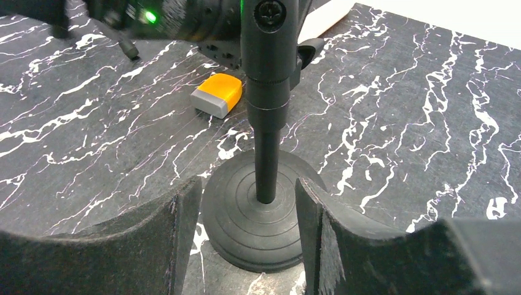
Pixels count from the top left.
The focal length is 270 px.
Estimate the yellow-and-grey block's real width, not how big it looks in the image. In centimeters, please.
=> about 5.4cm
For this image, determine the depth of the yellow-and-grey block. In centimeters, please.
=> about 29.4cm
